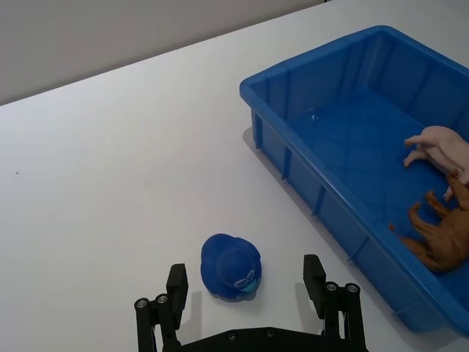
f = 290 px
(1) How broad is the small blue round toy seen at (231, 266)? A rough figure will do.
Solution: 4 centimetres
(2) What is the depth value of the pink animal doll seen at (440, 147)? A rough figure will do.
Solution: 25 centimetres
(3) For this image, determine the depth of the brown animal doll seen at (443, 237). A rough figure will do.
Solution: 20 centimetres
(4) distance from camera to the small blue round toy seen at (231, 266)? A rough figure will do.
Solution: 19 centimetres
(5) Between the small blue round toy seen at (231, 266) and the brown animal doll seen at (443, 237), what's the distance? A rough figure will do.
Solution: 15 centimetres
